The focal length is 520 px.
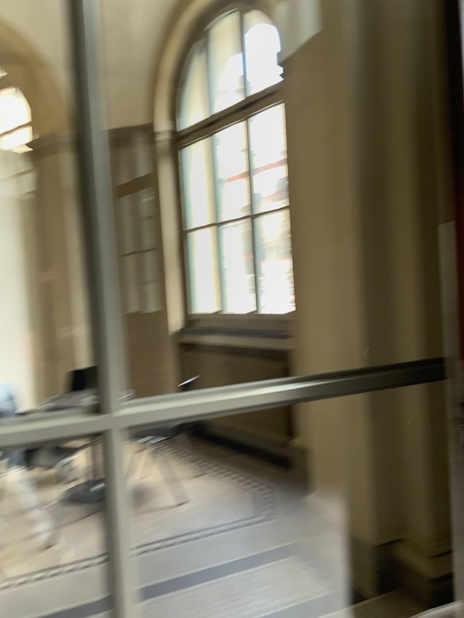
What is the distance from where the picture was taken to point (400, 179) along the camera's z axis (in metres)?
2.42

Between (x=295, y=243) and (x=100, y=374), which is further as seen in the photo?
(x=295, y=243)

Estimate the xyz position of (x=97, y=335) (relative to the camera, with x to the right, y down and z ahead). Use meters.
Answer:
(-0.37, 0.07, 1.41)

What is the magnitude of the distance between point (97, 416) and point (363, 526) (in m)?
1.74

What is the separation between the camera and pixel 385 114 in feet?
8.02

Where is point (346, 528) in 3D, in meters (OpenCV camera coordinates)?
(0.58, 1.11, 2.63)

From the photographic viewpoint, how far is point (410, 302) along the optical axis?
2.39 meters

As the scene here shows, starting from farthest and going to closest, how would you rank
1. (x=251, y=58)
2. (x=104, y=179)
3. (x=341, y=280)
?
(x=251, y=58) > (x=341, y=280) > (x=104, y=179)

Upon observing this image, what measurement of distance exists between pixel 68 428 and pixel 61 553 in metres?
2.07

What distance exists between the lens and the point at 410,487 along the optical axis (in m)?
2.43

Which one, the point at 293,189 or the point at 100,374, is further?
the point at 293,189

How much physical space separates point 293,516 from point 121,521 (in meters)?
2.11

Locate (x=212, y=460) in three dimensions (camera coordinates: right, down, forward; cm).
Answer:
(-16, 125, 429)

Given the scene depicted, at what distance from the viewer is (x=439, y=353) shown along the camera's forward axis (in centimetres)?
234

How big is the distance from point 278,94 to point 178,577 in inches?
135

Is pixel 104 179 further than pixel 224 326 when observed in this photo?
No

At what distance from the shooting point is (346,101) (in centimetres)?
245

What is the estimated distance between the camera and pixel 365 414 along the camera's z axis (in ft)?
8.40

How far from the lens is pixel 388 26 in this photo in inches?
93.5

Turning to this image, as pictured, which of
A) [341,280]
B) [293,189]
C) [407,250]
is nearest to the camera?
[407,250]

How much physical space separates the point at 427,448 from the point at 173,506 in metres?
1.82

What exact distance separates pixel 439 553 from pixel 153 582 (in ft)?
4.57

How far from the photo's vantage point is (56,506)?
3633mm
